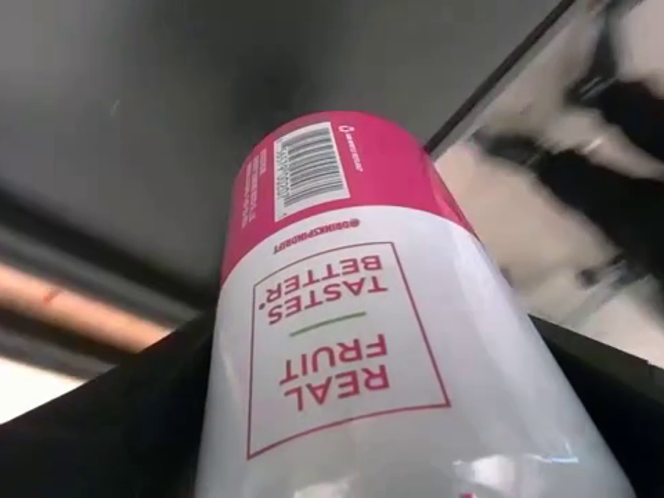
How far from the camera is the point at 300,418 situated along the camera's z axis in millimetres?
58

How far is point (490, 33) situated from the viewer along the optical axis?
196 mm

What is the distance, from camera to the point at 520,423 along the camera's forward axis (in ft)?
0.185

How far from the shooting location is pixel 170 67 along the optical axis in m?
0.177

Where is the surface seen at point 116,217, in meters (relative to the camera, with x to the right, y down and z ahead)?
(-0.104, -0.015, 0.214)

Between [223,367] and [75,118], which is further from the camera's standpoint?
[75,118]

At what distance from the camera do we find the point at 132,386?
67 mm

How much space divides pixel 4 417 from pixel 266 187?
0.272m

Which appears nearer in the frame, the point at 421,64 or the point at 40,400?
the point at 421,64

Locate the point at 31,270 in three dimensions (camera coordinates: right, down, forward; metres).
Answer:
(-0.138, 0.010, 0.202)

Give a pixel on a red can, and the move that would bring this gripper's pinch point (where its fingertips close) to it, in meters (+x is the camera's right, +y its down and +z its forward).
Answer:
(346, 305), offset (-0.006, -0.012, -0.042)

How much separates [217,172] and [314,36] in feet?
0.242

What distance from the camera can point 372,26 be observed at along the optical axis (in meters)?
0.184

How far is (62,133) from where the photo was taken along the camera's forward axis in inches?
7.27

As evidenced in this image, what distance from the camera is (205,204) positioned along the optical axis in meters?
0.219

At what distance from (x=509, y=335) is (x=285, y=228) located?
4.2cm
